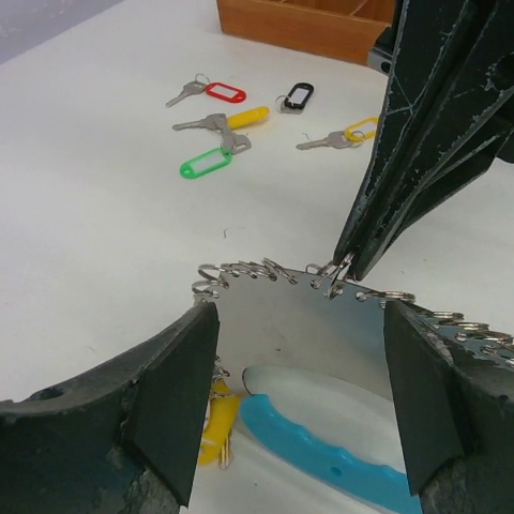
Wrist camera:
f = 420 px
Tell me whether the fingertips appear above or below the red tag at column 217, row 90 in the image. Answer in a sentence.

The fingertips appear below the red tag at column 217, row 90 in the image.

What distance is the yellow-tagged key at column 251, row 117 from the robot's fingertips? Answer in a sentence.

I estimate 0.301 m.

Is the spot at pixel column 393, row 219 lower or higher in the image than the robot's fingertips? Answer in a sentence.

The spot at pixel column 393, row 219 is higher in the image.

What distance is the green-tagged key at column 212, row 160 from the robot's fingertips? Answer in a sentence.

I estimate 0.261 m.

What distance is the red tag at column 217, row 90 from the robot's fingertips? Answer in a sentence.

I estimate 0.367 m.

